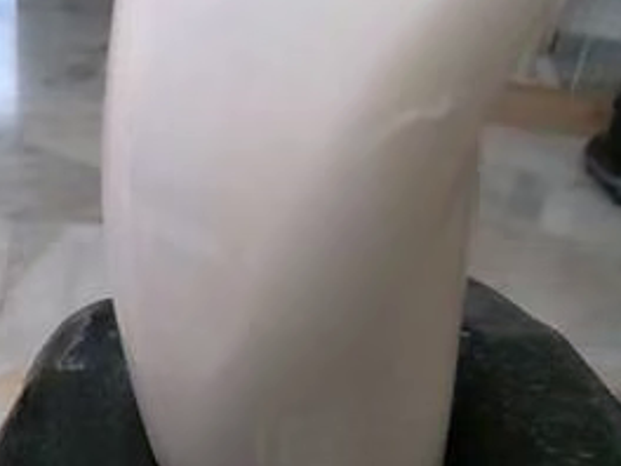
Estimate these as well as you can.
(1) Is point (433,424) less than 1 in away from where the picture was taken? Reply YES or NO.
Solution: NO
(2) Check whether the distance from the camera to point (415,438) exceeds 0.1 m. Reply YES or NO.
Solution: NO
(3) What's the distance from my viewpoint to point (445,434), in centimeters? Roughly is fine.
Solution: Estimated at 7 cm.
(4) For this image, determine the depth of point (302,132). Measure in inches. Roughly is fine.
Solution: It's roughly 3 in from the lens.
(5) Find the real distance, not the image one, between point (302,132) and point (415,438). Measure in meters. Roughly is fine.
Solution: Around 0.03 m, point to point.
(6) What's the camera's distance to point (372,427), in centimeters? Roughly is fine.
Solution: Depth: 6 cm.
